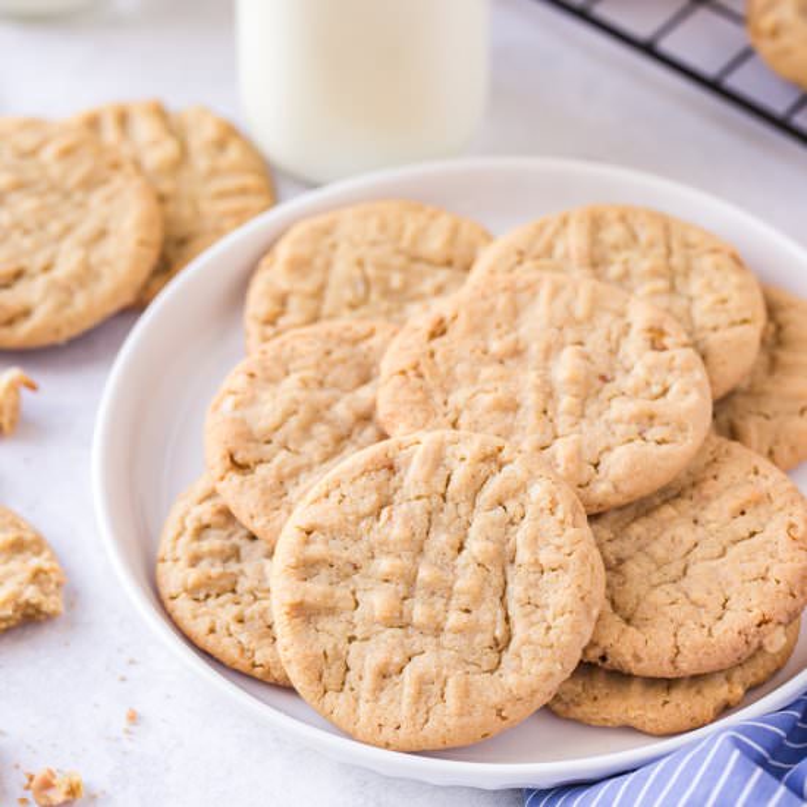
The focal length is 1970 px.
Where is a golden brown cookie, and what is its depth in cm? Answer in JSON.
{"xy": [555, 379], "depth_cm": 43.7}
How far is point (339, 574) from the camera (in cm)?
40.8
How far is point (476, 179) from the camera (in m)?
0.512
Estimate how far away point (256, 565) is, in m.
0.432
